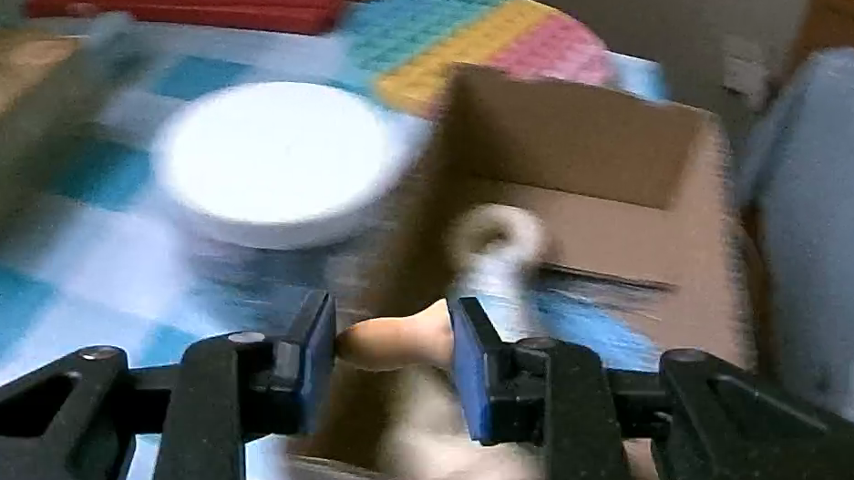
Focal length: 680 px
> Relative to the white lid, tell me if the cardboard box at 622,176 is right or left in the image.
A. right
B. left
A
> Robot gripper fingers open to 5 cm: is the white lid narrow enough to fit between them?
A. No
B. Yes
A
